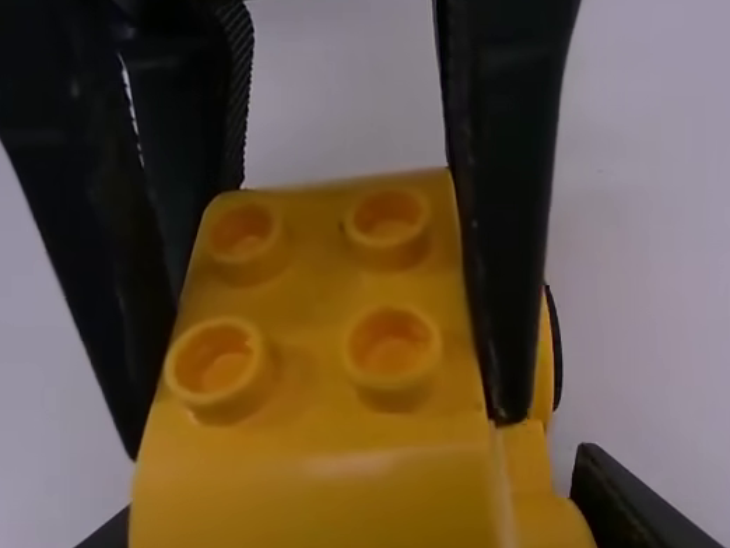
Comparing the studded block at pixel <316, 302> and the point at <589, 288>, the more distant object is the point at <589, 288>.
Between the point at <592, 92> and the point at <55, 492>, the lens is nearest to the point at <55, 492>.
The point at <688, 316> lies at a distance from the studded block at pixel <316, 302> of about 0.10 meters.
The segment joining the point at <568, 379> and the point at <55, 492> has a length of 0.11 meters.
